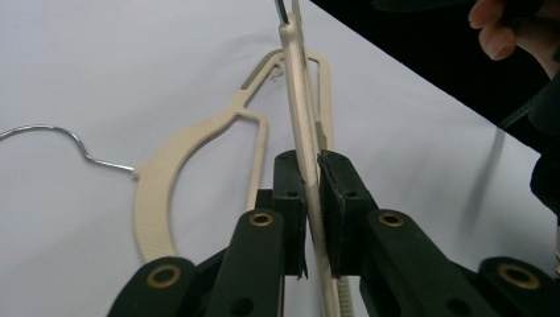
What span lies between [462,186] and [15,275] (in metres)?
0.32

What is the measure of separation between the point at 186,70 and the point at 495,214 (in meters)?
0.30

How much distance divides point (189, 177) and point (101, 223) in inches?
2.13

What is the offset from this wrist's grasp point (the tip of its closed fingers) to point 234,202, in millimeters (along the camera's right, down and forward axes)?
(-39, 20, 68)

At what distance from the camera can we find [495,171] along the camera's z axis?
0.969 ft

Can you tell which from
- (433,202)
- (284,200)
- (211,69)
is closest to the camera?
(284,200)

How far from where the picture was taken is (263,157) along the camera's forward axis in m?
0.21

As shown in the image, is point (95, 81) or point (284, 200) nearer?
point (284, 200)

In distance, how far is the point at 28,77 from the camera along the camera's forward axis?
0.19 meters

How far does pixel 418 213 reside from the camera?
0.22 metres

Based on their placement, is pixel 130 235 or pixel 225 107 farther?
pixel 225 107

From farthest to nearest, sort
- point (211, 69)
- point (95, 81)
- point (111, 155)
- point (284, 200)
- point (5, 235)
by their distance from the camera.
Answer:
1. point (211, 69)
2. point (95, 81)
3. point (111, 155)
4. point (5, 235)
5. point (284, 200)

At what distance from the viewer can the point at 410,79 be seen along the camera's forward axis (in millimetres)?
368

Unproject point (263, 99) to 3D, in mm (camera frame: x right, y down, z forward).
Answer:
(-15, -52, 254)

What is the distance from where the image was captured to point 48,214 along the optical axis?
5.72 inches

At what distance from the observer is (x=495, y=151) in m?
0.32

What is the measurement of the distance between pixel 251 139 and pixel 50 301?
14.6cm

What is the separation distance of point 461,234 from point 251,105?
7.84 inches

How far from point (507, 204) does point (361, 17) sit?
35.2 cm

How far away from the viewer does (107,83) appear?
21.1cm

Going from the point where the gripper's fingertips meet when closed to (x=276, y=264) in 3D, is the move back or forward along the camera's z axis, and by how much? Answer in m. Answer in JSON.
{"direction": "back", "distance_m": 0.058}

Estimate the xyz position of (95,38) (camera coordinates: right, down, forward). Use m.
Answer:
(-0.154, -0.100, 0.237)

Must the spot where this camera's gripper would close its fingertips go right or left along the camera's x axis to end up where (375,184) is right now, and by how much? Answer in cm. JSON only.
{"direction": "right", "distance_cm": 6.7}

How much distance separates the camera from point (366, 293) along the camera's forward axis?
0.07 meters

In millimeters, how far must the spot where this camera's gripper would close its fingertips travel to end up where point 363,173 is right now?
134

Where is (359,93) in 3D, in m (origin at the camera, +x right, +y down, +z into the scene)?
(0.086, -0.071, 0.310)

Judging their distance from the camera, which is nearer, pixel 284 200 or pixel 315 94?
pixel 284 200
